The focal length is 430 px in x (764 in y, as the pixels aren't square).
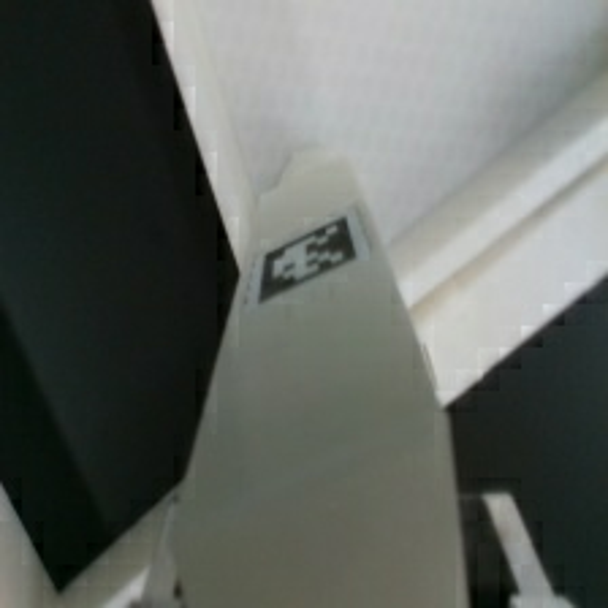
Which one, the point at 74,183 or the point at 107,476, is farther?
the point at 107,476

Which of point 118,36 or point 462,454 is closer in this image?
point 118,36

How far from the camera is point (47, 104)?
16.5 centimetres

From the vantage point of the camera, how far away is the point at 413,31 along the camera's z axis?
159 millimetres

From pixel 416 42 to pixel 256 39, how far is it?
0.196ft

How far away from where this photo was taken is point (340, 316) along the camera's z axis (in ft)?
0.23

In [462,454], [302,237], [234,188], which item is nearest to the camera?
[302,237]

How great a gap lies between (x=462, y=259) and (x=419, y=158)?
3.3cm

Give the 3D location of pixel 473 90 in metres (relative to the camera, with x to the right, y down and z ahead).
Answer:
(0.063, -0.044, 0.163)

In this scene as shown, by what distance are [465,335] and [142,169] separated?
127 millimetres

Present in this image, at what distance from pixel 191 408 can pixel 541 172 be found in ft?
0.48

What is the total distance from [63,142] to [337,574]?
160mm

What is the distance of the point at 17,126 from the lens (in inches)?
6.54

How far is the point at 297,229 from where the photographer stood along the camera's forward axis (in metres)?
0.10

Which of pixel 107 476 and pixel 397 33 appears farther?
pixel 107 476

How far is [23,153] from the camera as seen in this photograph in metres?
0.17

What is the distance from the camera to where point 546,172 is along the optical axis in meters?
0.14

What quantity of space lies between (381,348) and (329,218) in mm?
35

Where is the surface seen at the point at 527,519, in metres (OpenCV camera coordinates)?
(0.101, 0.057, 0.199)

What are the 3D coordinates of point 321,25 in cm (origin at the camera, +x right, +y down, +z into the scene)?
(0.5, -5.7, 15.9)

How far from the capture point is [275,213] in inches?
4.44

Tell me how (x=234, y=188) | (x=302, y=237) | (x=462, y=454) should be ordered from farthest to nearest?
(x=462, y=454), (x=234, y=188), (x=302, y=237)

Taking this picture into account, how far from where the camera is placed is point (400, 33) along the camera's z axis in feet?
0.52
